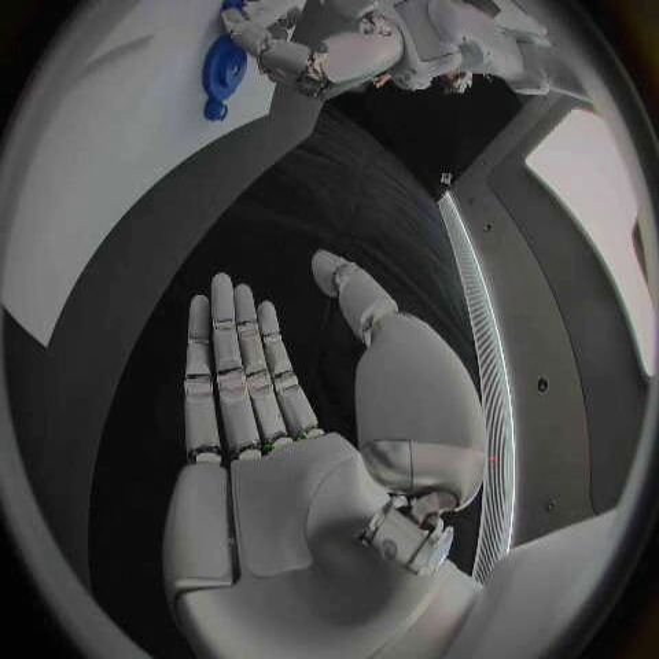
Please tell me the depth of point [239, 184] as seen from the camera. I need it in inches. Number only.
11.4
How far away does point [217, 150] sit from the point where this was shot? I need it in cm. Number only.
17.4
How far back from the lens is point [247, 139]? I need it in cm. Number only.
22.8
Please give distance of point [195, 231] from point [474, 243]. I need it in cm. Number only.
269.9
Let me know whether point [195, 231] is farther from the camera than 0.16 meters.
yep
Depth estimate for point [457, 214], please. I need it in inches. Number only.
82.8
